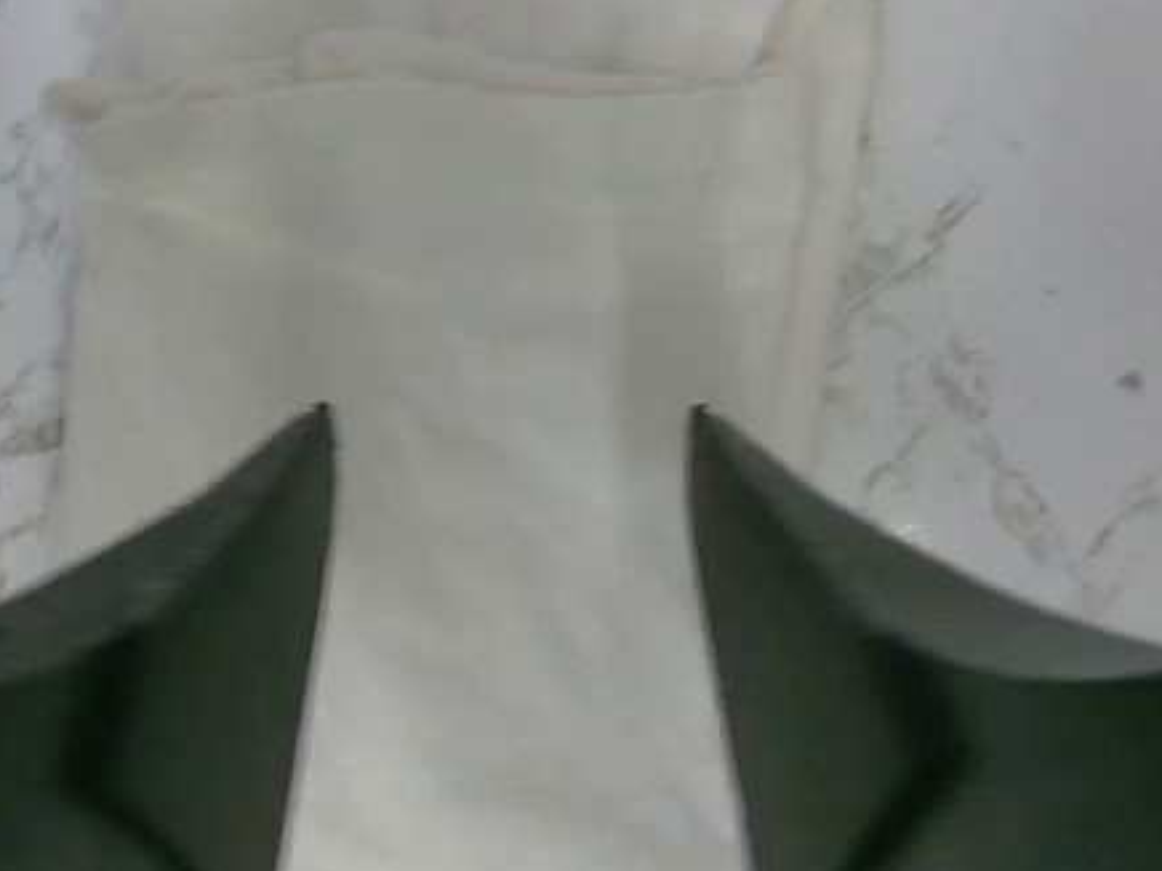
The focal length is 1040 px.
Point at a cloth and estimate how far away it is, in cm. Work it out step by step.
Pixel: (454, 169)
Endpoints: (80, 147), (823, 306)
Apparent size = sqrt((823 - 80)^2 + (306 - 147)^2) = 760 px
Real size: about 20.1 cm
Distance = focal length * real size / apparent size = 1040 * 20.1 / 760 = 27.5 cm
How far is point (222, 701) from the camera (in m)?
0.09
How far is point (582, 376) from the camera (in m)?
0.26
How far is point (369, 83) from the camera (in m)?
0.28
